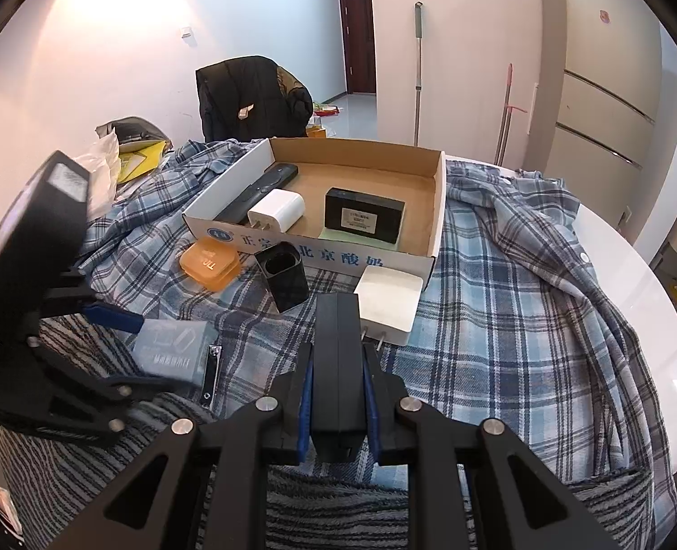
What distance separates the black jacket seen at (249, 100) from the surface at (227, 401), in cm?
153.0 cm
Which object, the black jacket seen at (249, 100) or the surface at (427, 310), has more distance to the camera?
the black jacket seen at (249, 100)
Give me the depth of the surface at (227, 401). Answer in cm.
16.0 cm
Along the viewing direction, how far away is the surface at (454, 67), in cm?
110.7 cm
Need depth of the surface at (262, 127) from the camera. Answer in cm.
130.7 cm
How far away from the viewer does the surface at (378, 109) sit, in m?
1.493 m
